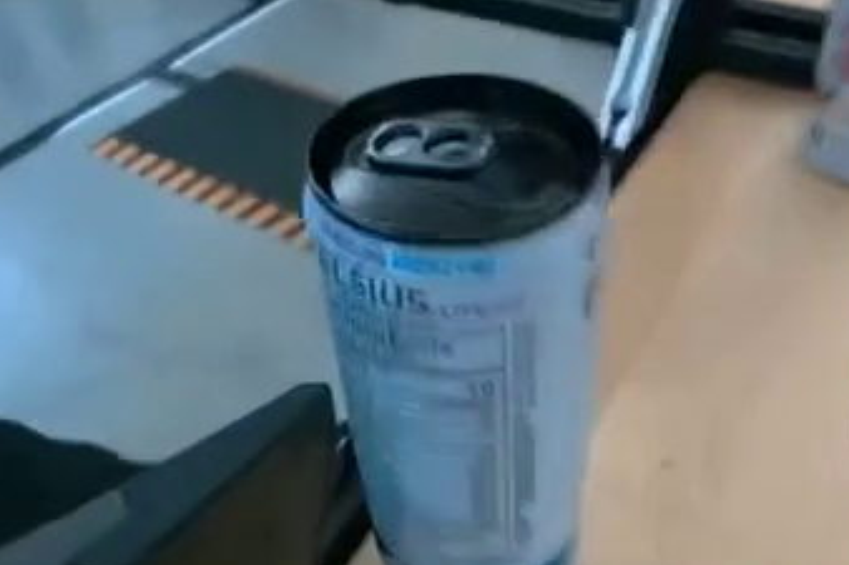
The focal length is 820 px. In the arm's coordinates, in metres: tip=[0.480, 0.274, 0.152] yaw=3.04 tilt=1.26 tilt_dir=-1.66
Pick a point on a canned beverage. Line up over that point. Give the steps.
Canned beverage: pixel (455, 199)
Going straight down, the gripper lands: below the image
Gap right in the image ≈ -0.022 m
Gap up in the image ≈ 0.048 m
Image right, in the arm's axes = (cos(yaw), sin(yaw)) = (cos(3.04), sin(3.04)) = (-0.995, 0.101)
Image up, in the arm's axes = (-sin(yaw), cos(yaw)) = (-0.101, -0.995)
Move = gap right · image right + gap up · image up = -0.022 · (-0.995, 0.101) + 0.048 · (-0.101, -0.995) = (0.017, -0.050) m
Goal = tip + move = (0.480, 0.274) + (0.017, -0.050) = (0.497, 0.224) m
Distance to move = √(0.017² + (-0.050)²) = 0.053 m
Already lined up (within 0.02 m)? 0.053 ≥ 0.02, so no
